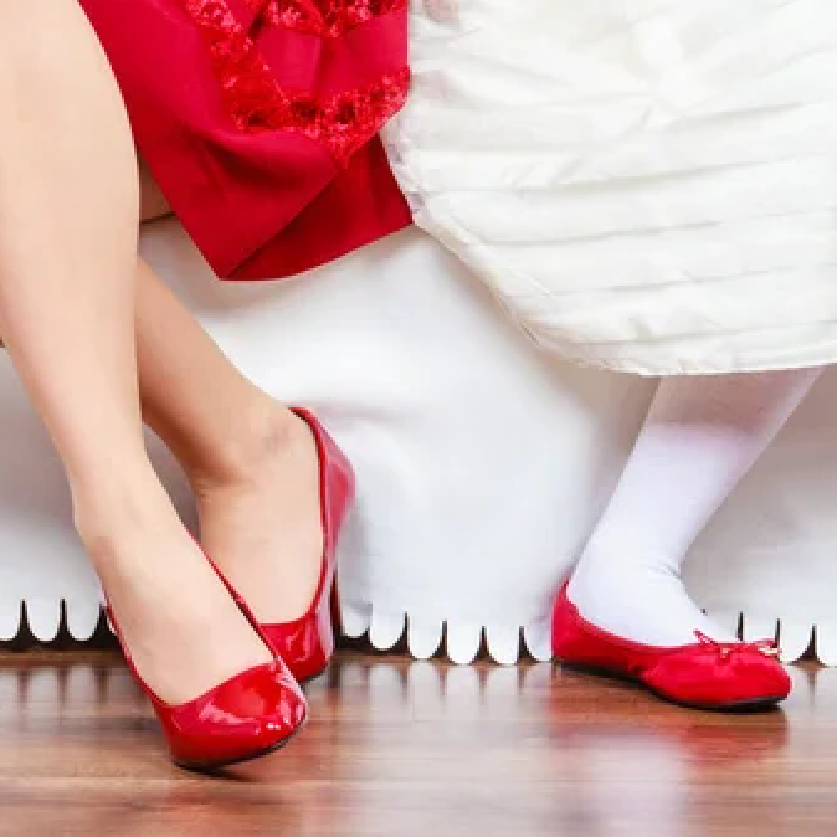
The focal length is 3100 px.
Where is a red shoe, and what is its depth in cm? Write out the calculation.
Pixel: (321, 614)
Opposite edges: (304, 681), (319, 420)
Span in pixels = √((319 − 304)² + (681 − 420)²) = 261 px
Actual span ≈ 20.0 cm
Depth = focal length × actual span ÷ span in pixels = 3100 × 20.0 ÷ 261 = 237.5 cm
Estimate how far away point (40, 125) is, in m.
2.104
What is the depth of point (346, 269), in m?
2.467
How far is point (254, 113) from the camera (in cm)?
234.6
